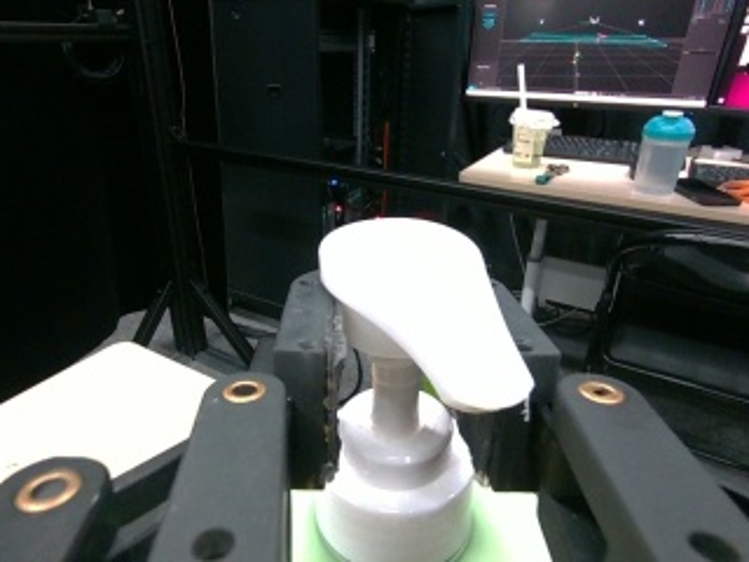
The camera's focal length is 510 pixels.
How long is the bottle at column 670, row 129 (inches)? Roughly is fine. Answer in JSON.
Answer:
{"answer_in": 6}
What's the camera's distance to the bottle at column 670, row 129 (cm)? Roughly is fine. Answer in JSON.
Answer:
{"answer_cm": 95}
